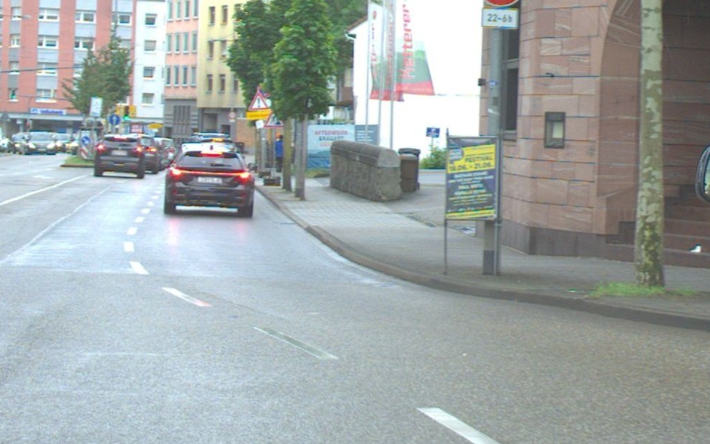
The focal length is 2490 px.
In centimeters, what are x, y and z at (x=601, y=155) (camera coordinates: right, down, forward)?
(321, -87, 3238)

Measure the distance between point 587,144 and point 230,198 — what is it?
19.5 metres

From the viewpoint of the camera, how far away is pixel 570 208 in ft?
108

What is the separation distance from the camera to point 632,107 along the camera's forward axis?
31.9 meters

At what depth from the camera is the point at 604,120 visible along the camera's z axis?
106ft

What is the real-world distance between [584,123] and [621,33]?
1.53 metres

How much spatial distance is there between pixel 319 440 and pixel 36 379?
119 inches

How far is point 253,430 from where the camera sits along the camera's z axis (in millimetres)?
12190

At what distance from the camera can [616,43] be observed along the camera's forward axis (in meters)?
32.0

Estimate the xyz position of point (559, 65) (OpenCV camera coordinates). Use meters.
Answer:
(2.74, -2.09, 33.33)

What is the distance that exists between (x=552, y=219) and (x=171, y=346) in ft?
57.0

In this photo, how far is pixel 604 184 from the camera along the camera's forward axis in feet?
106

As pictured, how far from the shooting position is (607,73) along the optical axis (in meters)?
32.2

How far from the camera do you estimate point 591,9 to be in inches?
1284

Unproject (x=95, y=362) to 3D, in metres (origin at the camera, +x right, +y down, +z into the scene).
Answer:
(-1.62, 0.87, 15.62)

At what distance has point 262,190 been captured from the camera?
166ft
